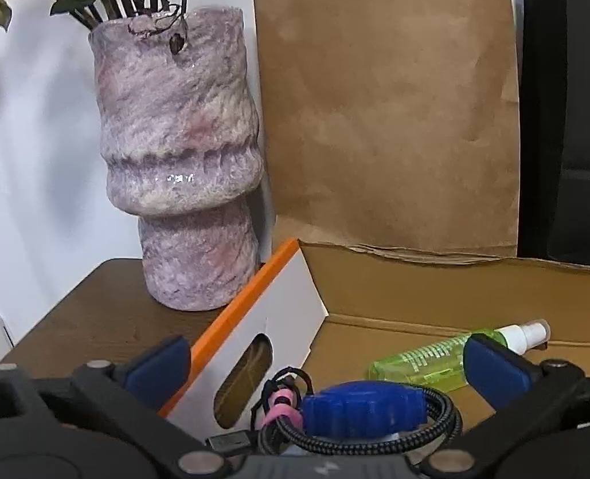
Depth estimate for the spot at pixel (x=528, y=86), please. I need it in cm. No need to be exact. Leave out the unit.
29
As seen in the photo, which lies farther from the camera: the spot at pixel (x=443, y=57) or the spot at pixel (x=135, y=235)?
spot at pixel (x=135, y=235)
How far apart are the spot at pixel (x=237, y=60) and the spot at pixel (x=467, y=227) in real space, point to point, in cm? No need to be exact. Leave out the unit.
22
Tell me the distance from the camera to the spot at pixel (x=237, y=60). I need it in cm. No need to be exact. Leave out the unit.
30
